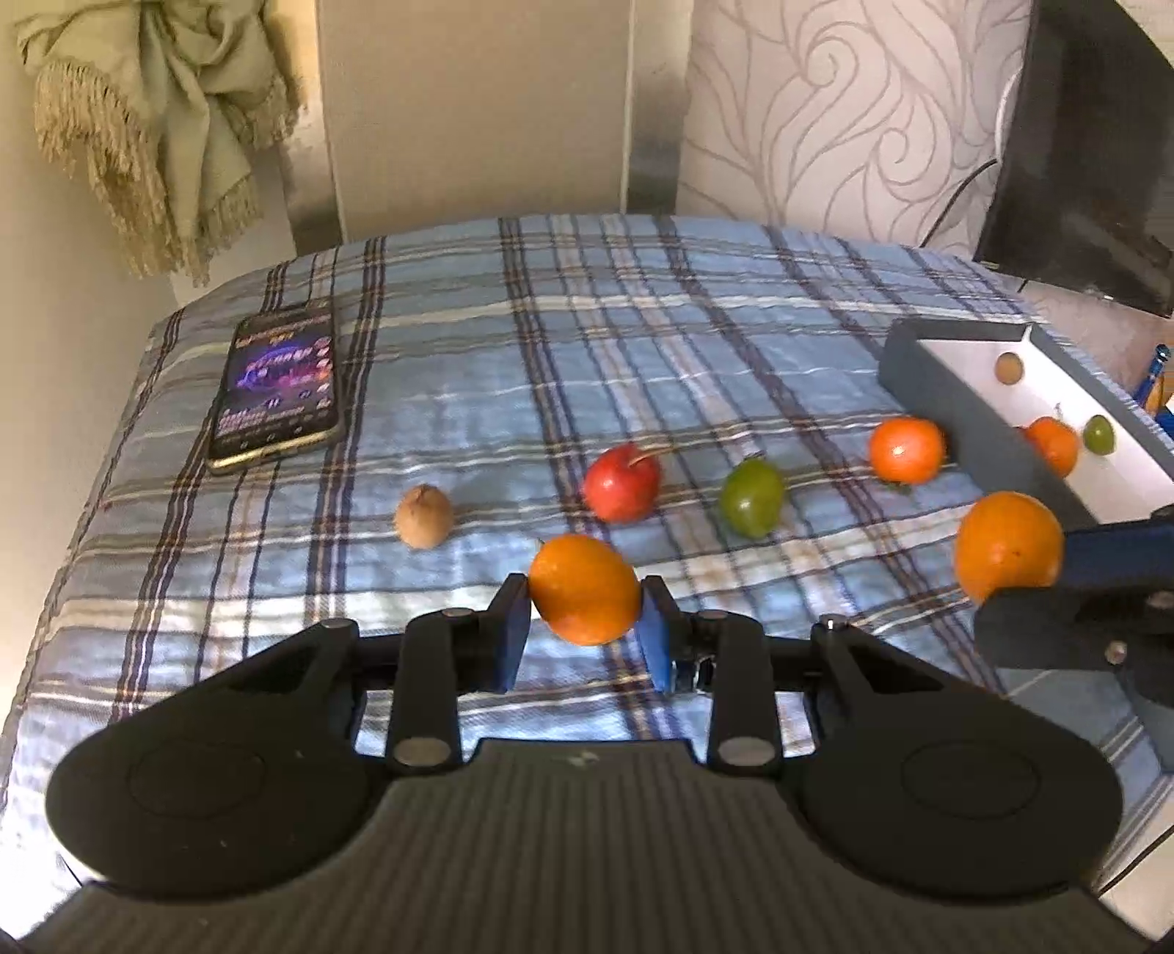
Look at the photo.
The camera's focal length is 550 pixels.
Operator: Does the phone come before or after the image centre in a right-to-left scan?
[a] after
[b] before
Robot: a
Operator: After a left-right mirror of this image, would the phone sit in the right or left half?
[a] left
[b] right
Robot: b
